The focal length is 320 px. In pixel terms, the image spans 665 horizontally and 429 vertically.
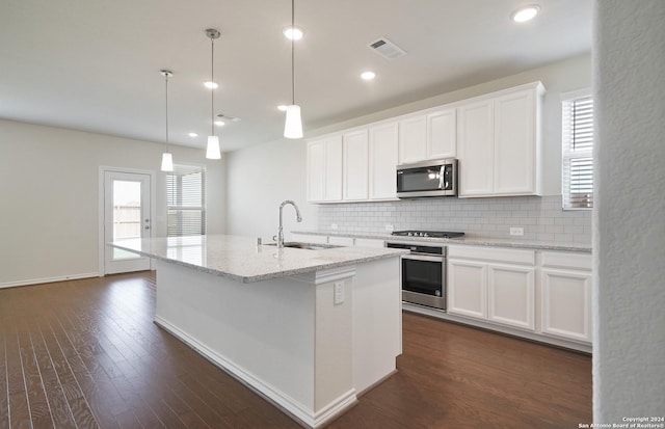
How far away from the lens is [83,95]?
401 cm

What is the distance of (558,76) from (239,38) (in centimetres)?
307

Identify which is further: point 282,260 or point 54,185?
point 54,185

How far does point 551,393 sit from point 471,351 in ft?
2.25

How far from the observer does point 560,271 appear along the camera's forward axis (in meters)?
2.77

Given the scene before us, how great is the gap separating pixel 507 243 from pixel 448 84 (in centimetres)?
193

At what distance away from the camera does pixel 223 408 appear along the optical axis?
6.52ft

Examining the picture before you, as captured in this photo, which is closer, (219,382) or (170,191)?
(219,382)

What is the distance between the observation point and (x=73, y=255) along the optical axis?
567 cm

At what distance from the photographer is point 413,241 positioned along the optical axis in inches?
146

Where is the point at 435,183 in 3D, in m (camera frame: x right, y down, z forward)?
(1.20, -0.36, 3.76)

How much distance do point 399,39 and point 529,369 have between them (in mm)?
2853

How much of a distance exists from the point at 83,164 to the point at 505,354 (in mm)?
6912

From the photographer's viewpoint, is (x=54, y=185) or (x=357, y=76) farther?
(x=54, y=185)

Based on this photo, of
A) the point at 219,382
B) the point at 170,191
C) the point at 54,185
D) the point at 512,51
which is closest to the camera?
the point at 219,382

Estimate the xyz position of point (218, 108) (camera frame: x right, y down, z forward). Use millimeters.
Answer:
(-1608, -1498, 4578)

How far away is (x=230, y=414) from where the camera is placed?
1.93 meters

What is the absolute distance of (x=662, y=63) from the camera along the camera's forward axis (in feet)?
1.37

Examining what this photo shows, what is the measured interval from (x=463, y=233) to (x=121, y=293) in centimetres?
486

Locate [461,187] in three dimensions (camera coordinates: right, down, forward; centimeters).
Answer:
(145, -30, 362)

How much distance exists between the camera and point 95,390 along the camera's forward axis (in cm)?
220

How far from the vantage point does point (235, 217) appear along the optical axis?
7453 mm

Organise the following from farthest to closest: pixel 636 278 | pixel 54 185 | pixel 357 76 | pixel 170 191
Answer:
pixel 170 191, pixel 54 185, pixel 357 76, pixel 636 278
